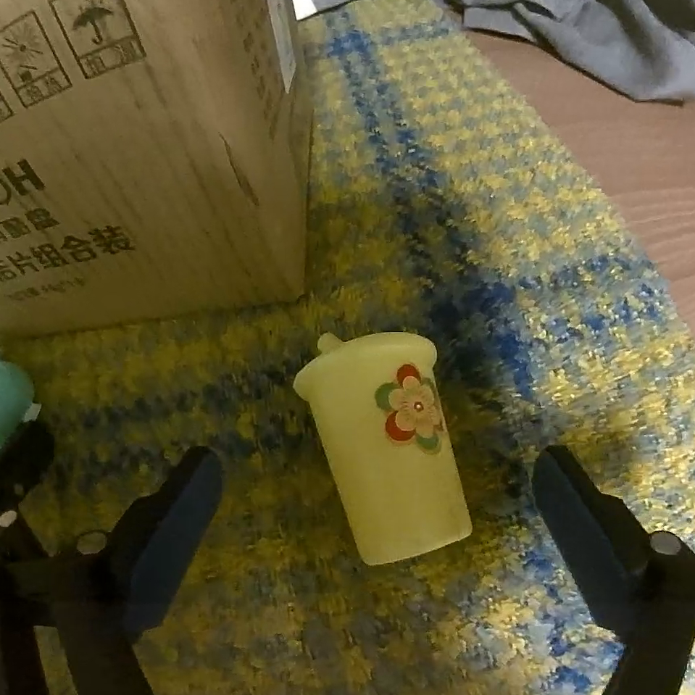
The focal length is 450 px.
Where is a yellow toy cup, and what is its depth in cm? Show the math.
Position in the image: (369, 392)
Edge pixels: (326, 454), (447, 430)
Size in pixels = √((447 - 326)² + (454 - 430)²) = 123 px
Actual size ≈ 3.2 cm
Distance = focal length · actual size / size in pixels = 450 · 3.2 / 123 = 11.7 cm
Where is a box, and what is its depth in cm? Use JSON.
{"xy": [84, 140], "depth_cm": 9.1}
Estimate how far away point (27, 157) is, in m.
0.090
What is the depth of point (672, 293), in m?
0.162
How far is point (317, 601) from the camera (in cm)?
11.4
